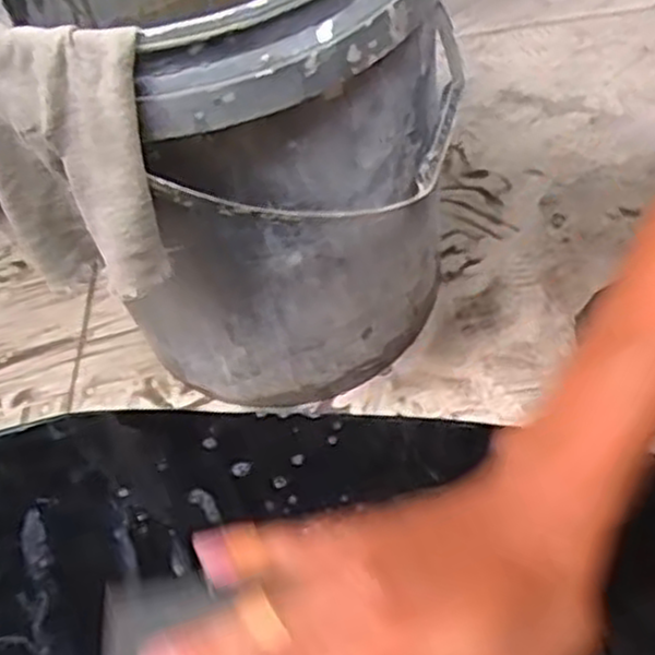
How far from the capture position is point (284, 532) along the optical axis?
348 mm

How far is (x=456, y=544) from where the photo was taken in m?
0.32

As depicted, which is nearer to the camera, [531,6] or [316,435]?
[316,435]

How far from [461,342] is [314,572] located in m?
0.39

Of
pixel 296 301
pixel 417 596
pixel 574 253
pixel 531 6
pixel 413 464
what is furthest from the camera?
pixel 531 6

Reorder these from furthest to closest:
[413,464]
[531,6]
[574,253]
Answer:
1. [531,6]
2. [574,253]
3. [413,464]

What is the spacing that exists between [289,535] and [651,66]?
0.72 meters

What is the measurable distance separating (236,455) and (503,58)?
2.099 ft

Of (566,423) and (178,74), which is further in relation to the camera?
(178,74)

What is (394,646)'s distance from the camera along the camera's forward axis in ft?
0.99

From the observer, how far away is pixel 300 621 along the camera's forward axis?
1.051 feet

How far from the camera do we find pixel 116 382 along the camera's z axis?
0.73 meters

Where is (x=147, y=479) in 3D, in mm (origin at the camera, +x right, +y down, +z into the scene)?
(-83, 70, 400)

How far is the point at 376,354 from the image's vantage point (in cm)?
67.1

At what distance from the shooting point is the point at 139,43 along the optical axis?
38.4cm

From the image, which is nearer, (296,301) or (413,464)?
(413,464)

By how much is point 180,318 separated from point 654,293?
13.90 inches

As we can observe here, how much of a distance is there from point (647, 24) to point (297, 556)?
0.80 metres

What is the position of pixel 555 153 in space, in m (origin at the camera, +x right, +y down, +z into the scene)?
(0.221, -0.170, 0.817)

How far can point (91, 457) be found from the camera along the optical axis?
1.354ft

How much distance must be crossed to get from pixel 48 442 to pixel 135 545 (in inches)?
3.37

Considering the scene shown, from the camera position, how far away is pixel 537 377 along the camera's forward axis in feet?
2.20

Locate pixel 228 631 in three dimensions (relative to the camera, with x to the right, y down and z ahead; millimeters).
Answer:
(-37, 112, 327)
